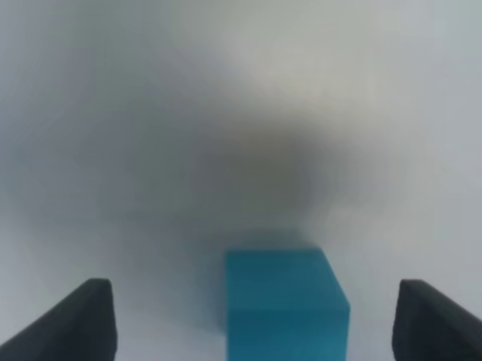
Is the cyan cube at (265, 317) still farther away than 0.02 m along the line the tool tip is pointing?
nope
